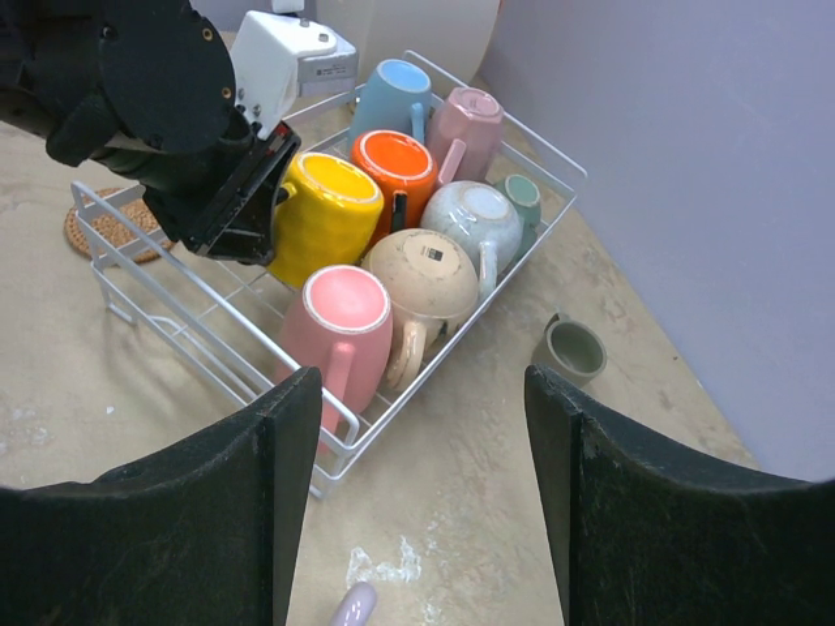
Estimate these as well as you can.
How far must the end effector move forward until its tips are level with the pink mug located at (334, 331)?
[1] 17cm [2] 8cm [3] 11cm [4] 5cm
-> [3] 11cm
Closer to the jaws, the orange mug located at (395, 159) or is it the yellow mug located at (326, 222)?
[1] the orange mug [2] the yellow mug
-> [2] the yellow mug
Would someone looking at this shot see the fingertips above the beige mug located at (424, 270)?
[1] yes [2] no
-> [2] no
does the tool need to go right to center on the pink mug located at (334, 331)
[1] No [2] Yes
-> [1] No
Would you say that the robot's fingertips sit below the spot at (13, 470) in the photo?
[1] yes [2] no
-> [2] no
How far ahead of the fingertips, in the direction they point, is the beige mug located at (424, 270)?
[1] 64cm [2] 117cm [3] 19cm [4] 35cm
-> [3] 19cm
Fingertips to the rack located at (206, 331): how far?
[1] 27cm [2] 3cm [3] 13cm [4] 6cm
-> [1] 27cm
